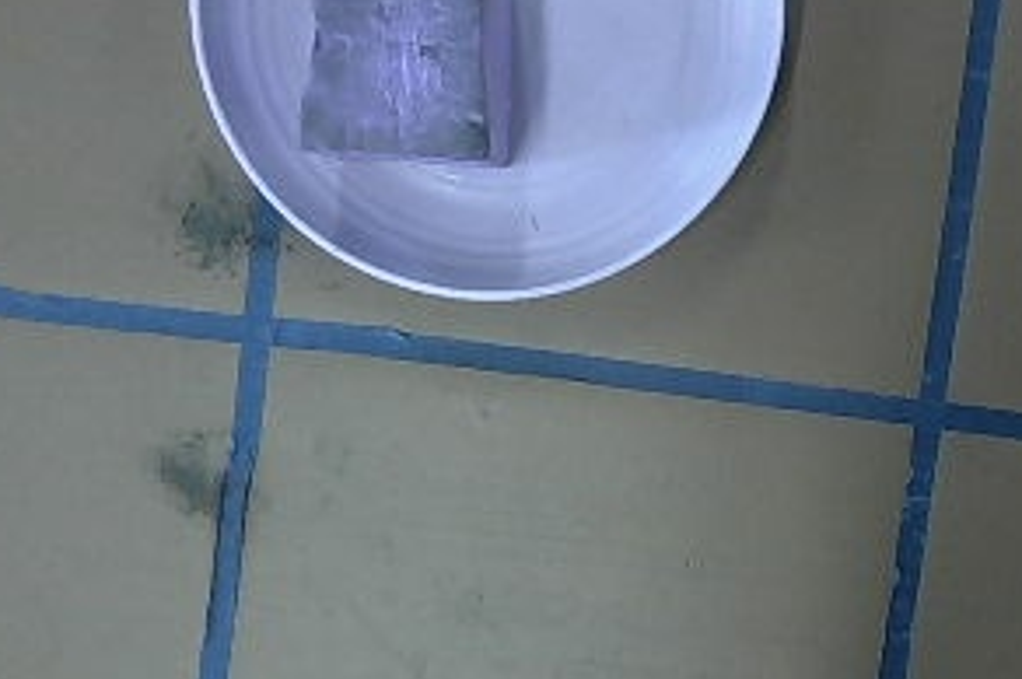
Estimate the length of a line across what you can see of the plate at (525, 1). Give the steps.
Physical size ≈ 19.8 cm
Edge pixels: (194, 1), (782, 1)
Size in the image = 782 − 194 = 588 px
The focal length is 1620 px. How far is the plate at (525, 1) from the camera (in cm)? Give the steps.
Distance = focal length × physical size ÷ size in the image = 1620 × 19.8 ÷ 588 = 54.6 cm
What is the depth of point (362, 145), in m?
0.508
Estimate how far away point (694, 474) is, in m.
0.579
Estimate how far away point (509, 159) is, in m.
0.562
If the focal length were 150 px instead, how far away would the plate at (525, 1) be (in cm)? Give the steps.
Distance = focal length × physical size ÷ size in the image = 150 × 19.8 ÷ 588 = 5.1 cm
